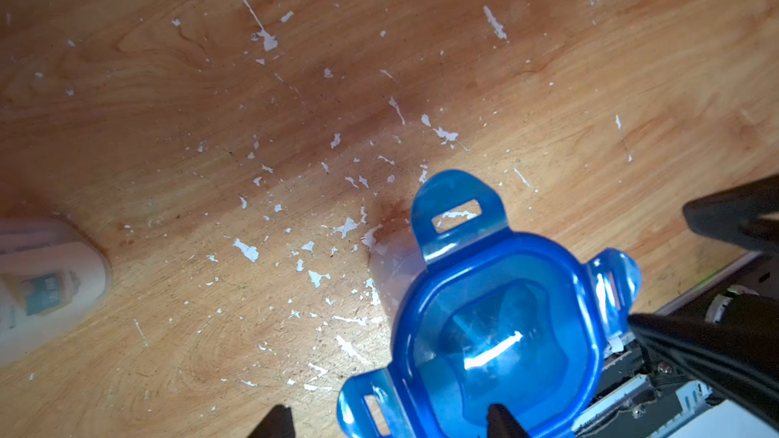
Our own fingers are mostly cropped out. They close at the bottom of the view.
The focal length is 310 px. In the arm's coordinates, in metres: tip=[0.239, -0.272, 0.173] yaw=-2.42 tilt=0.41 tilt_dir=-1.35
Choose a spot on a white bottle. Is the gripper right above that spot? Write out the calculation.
White bottle: pixel (27, 274)
Going straight down, the gripper lands at: (383, 396)
Offset right in the picture ~ -0.175 m
Offset up in the picture ~ 0.029 m
Picture right, in the arm's axes = (cos(yaw), sin(yaw)) = (cos(-2.42), sin(-2.42)) = (-0.751, -0.661)
Picture up, in the arm's axes = (-sin(yaw), cos(yaw)) = (0.661, -0.751)
Move = offset right * picture right + offset up * picture up = -0.175 * (-0.751, -0.661) + 0.029 * (0.661, -0.751) = (0.151, 0.094) m
Target = tip + move = (0.239, -0.272) + (0.151, 0.094) = (0.390, -0.178) m
Distance to move = sqrt(0.151**2 + 0.094**2) = 0.178 m
Lined up (within 0.02 m)? 0.178 >= 0.02, so no
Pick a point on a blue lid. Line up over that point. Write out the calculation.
Blue lid: pixel (523, 358)
Going straight down, the gripper lands at: (383, 396)
Offset right in the picture ~ 0.052 m
Offset up in the picture ~ 0.009 m
Picture right, in the arm's axes = (cos(yaw), sin(yaw)) = (cos(-2.42), sin(-2.42)) = (-0.751, -0.661)
Picture up, in the arm's axes = (-sin(yaw), cos(yaw)) = (0.661, -0.751)
Move = offset right * picture right + offset up * picture up = 0.052 * (-0.751, -0.661) + 0.009 * (0.661, -0.751) = (-0.033, -0.041) m
Target = tip + move = (0.239, -0.272) + (-0.033, -0.041) = (0.206, -0.313) m
Distance to move = sqrt((-0.033)**2 + (-0.041)**2) = 0.053 m
Lined up before the move (within 0.02 m)? 0.053 >= 0.02, so no
